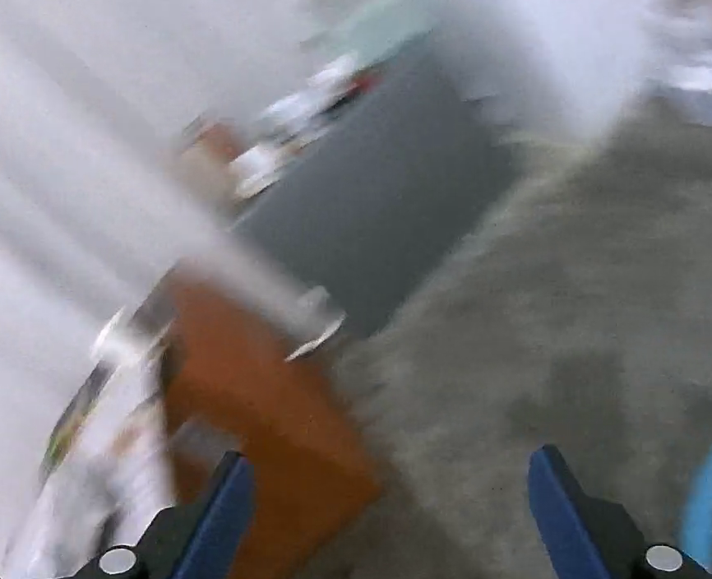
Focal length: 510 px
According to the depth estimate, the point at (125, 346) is seventy-two centimetres from the camera.
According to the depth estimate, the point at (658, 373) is sixty centimetres from the camera.
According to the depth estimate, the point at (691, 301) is sixty-two centimetres from the camera.
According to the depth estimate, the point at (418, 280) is one hundred nine centimetres from the camera.
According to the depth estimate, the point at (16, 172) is eighty-nine centimetres from the camera.
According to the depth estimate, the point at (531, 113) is one hundred eight centimetres from the camera.
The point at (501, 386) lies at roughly seventy-seven centimetres from the camera.
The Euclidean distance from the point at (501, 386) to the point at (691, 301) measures thirty-three centimetres.
